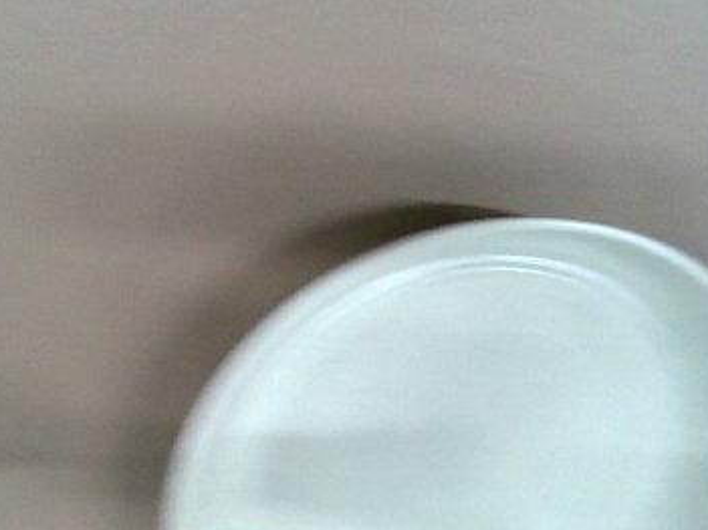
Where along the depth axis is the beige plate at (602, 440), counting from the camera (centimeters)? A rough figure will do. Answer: approx. 26 cm
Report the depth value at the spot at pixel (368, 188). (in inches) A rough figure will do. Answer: approx. 9 in
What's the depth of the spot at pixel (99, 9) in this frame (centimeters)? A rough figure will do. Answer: approx. 20 cm
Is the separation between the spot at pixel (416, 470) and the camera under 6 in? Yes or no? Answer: no
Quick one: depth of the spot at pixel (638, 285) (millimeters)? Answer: approx. 236 mm
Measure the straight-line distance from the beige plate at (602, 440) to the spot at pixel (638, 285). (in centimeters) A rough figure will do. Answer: approx. 6 cm
